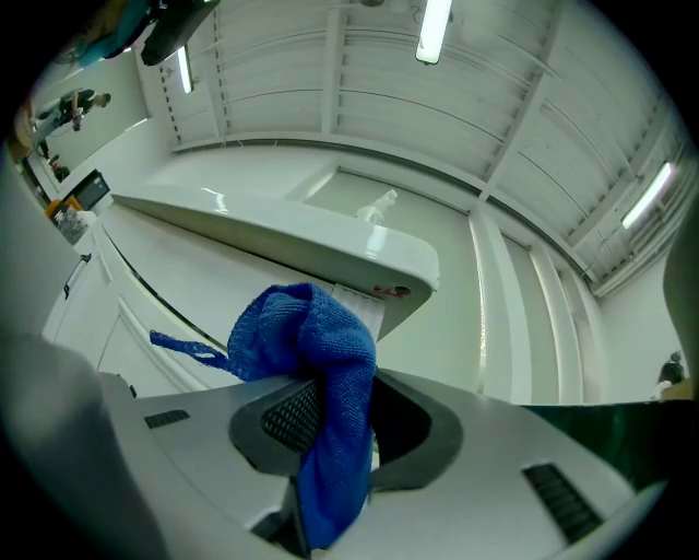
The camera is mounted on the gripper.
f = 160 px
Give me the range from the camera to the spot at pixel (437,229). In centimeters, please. 131 centimetres
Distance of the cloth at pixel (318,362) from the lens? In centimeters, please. 6 centimetres
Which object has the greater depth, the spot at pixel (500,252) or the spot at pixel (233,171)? the spot at pixel (233,171)
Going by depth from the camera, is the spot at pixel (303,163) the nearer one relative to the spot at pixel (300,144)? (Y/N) Y
